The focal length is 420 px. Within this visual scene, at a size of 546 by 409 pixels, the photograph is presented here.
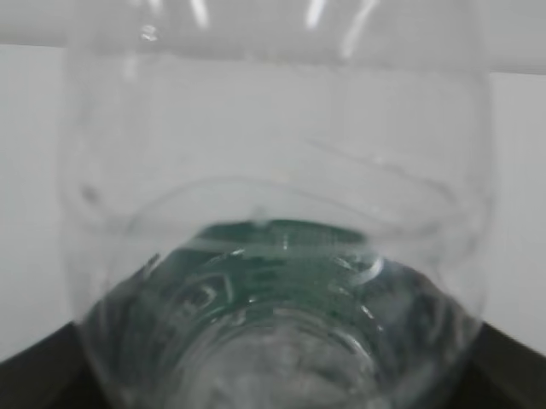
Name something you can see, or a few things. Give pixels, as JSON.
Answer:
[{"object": "bottle", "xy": [273, 213]}]

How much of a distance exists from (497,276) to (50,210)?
0.222 meters

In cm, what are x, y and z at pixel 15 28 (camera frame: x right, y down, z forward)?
(-25.4, -15.8, 41.3)

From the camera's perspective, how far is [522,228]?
211mm

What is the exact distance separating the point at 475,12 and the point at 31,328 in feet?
1.239

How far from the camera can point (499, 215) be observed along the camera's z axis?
219 millimetres

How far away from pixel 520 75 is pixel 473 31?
0.173 ft

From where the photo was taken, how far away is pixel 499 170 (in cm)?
24.7

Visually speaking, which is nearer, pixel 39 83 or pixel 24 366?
pixel 24 366

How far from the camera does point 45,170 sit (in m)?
0.248

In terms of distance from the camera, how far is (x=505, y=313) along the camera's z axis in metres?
0.174

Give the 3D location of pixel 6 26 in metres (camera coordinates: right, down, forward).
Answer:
(-0.264, -0.159, 0.413)

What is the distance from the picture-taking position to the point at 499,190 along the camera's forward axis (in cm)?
23.4

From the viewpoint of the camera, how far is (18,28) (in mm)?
413

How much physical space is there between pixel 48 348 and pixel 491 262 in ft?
0.606

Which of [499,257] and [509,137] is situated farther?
[509,137]

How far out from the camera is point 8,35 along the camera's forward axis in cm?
41.9

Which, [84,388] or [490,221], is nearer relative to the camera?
[84,388]
